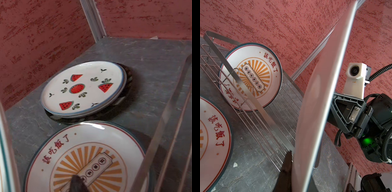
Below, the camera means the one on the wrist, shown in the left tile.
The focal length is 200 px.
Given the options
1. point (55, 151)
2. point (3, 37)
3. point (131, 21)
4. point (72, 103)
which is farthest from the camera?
point (131, 21)

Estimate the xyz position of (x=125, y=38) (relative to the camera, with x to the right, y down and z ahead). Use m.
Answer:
(0.090, -0.185, 0.728)

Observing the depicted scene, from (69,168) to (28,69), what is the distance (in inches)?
17.33

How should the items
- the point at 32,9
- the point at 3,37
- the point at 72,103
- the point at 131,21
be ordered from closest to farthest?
the point at 72,103, the point at 3,37, the point at 32,9, the point at 131,21

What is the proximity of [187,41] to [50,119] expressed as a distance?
38.1cm

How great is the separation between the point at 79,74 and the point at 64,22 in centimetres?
27.7

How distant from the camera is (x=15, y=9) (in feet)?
2.002

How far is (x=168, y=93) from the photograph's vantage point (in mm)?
463

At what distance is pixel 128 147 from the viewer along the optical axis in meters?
0.349

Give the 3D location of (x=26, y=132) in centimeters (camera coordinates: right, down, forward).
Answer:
(-18.0, 9.1, 50.4)

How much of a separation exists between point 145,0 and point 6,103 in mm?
537

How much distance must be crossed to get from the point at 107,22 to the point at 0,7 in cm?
40.7

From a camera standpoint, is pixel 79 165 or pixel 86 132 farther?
pixel 86 132

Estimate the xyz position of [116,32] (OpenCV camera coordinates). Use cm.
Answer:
(6.9, -22.5, 79.5)

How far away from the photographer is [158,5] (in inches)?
23.97

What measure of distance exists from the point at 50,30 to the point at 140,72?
357mm

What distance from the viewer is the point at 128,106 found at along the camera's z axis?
1.531ft

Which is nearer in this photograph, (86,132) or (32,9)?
(86,132)

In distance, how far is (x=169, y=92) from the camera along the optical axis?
0.463m

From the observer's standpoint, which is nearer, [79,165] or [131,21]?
[79,165]

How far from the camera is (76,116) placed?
43.7 centimetres

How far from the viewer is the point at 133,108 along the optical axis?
45.7 centimetres

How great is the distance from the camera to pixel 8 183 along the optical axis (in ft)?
0.217
